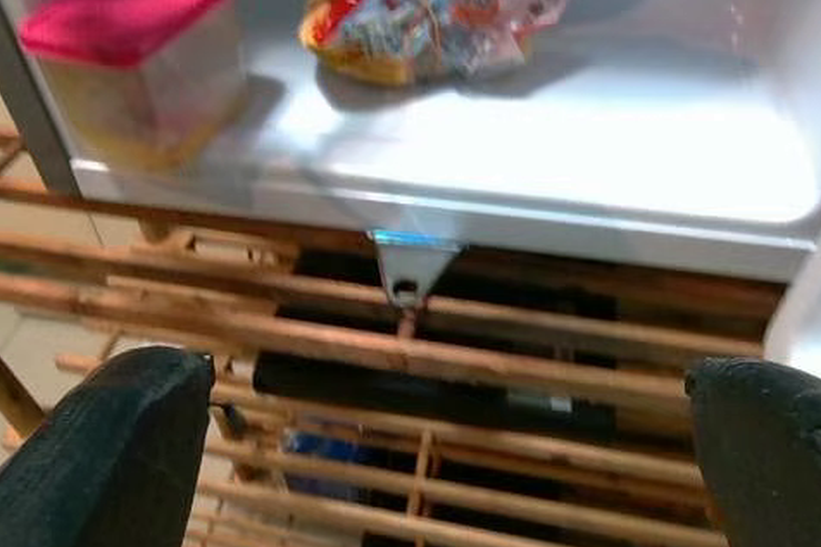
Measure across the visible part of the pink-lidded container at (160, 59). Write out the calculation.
True size ~ 9.2 cm
Opposite edges: (63, 109), (236, 20)
Size in the image = sqrt((236 - 63)**2 + (109 - 20)**2) = 195 px
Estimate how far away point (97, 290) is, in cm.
35.7
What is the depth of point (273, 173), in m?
0.340
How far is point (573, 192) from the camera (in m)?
0.316
